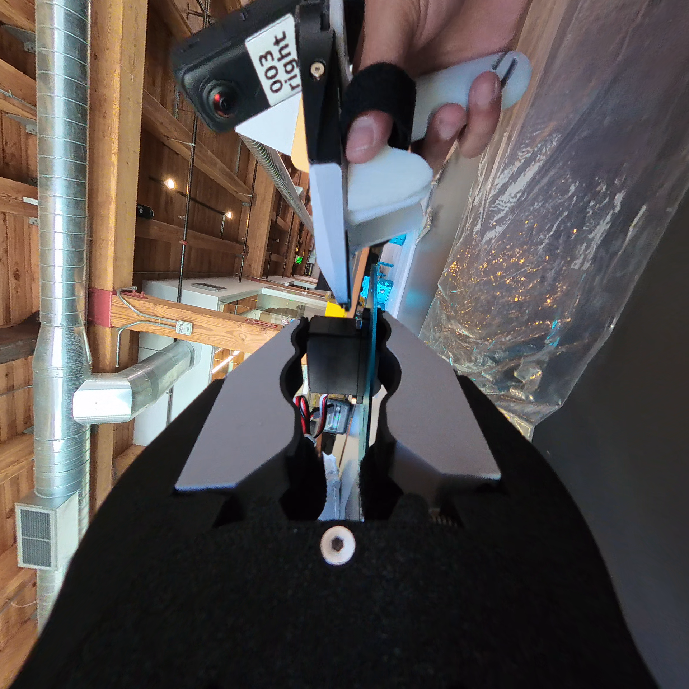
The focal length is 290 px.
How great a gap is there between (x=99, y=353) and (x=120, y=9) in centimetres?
270.4

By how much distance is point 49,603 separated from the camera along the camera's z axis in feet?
9.038

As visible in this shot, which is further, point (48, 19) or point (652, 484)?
point (48, 19)

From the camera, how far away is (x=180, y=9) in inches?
131.67

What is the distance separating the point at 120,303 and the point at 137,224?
1.204m

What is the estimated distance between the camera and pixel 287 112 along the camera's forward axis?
1.150 metres

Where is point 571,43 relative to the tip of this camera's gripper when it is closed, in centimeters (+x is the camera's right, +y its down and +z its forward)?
(12.1, -14.6, 0.1)

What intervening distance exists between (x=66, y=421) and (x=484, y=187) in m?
3.353

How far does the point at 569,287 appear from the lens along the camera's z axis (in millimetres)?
121

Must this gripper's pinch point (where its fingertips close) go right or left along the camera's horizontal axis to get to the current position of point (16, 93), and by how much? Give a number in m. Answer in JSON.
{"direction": "left", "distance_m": 2.215}

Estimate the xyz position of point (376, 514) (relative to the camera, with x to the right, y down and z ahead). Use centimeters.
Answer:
(1.0, 5.3, 9.0)

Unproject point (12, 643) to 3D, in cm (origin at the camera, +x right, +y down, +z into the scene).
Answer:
(-354.7, 319.5, 308.4)

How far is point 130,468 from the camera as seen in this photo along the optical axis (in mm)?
66

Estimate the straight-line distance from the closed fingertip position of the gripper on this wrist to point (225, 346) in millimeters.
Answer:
2819

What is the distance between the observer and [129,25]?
223.2 cm

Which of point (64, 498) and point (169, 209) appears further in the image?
point (169, 209)

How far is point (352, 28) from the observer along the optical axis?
161 millimetres

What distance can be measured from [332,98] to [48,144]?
9.692 ft

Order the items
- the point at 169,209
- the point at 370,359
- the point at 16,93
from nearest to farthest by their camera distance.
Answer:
the point at 370,359
the point at 16,93
the point at 169,209

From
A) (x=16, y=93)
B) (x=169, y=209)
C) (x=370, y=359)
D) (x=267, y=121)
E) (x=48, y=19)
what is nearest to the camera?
(x=370, y=359)

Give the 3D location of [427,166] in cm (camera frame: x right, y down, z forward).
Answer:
(4.0, -8.6, 13.9)

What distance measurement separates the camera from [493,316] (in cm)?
17.1

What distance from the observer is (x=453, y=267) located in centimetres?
24.6

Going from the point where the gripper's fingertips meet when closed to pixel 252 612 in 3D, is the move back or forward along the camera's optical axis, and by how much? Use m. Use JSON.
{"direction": "back", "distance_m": 0.110}

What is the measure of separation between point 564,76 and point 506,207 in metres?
0.065

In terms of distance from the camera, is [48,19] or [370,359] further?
[48,19]

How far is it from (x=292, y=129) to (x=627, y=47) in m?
1.341
